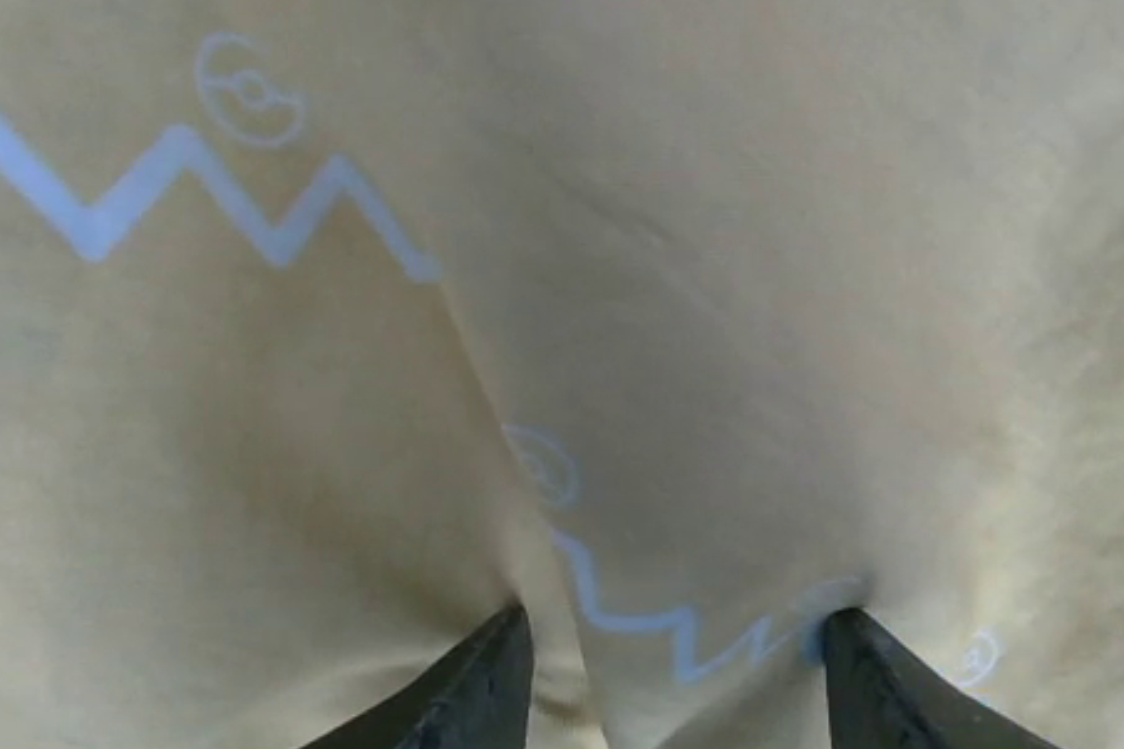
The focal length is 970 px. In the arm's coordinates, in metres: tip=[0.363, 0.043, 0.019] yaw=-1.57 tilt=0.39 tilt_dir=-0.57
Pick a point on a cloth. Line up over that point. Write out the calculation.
Cloth: at (859, 239)
Where the gripper would land: (679, 634)
Gap right in the image ~ 0.023 m
Gap up in the image ~ 0.060 m
Image right, in the arm's axes = (cos(yaw), sin(yaw)) = (cos(-1.57), sin(-1.57)) = (0.001, -1.000)
Image up, in the arm's axes = (-sin(yaw), cos(yaw)) = (1.000, 0.001)
Move = gap right * image right + gap up * image up = 0.023 * (0.001, -1.000) + 0.060 * (1.000, 0.001) = (0.060, -0.023) m
Goal = tip + move = (0.363, 0.043) + (0.060, -0.023) = (0.423, 0.020) m
Distance to move = sqrt(0.060**2 + (-0.023)**2) = 0.064 m
Lined up already (within 0.02 m)? 0.064 >= 0.02, so no
